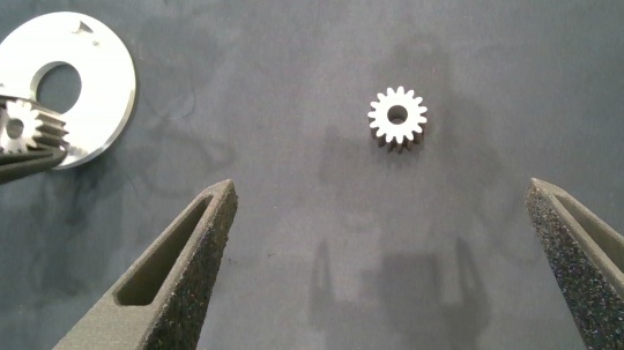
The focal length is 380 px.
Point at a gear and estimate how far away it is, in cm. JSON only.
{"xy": [399, 120], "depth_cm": 28.8}
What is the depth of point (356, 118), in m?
0.29
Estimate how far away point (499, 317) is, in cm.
26.9
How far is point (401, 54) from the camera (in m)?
0.30
